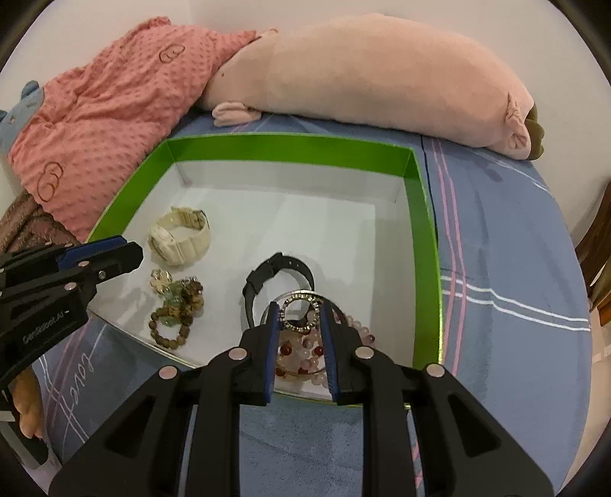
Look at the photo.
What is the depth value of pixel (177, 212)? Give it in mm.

226

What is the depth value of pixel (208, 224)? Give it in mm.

218

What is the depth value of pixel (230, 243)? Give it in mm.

223

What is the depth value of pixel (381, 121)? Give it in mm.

318

